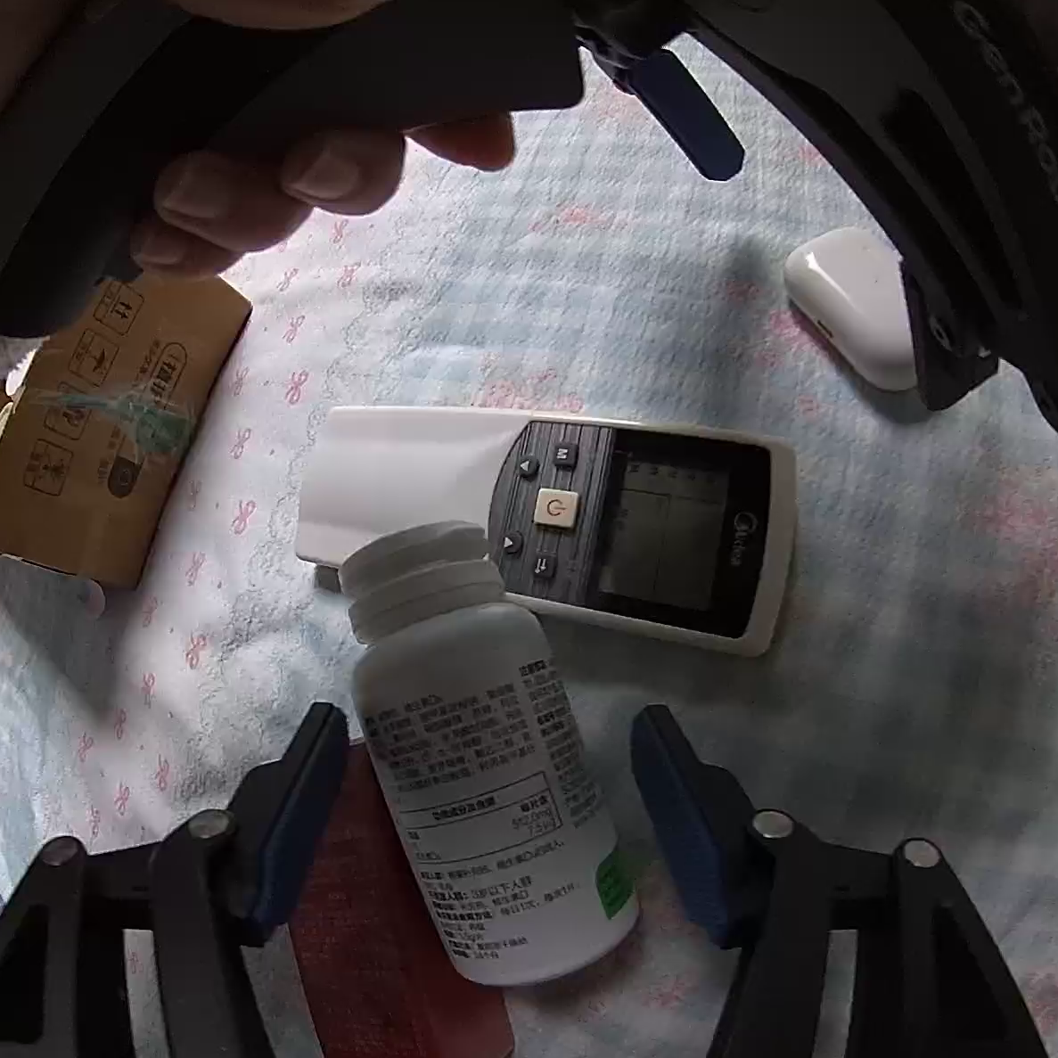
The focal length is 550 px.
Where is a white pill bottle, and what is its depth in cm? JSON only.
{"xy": [494, 788], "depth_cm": 9.6}
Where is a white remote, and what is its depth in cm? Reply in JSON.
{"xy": [556, 520], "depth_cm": 13.8}
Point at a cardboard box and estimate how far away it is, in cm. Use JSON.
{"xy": [102, 431], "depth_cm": 19.4}
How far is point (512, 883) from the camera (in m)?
0.092
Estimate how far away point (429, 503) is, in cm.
15.5
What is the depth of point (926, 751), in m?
0.096
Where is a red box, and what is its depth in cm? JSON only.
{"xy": [387, 939], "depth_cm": 10.4}
